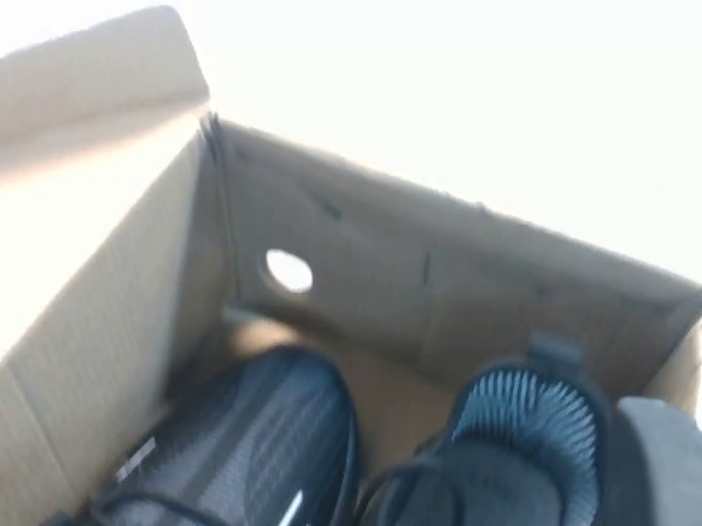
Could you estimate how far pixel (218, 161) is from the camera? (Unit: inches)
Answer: around 13.7 in
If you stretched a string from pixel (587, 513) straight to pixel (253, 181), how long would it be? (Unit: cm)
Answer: around 17.7 cm
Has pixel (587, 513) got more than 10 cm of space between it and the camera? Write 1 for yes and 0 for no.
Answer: 1
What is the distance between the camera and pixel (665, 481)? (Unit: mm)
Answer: around 87 mm
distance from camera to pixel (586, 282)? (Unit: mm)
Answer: around 314 mm
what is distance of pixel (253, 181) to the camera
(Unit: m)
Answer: around 0.347 m
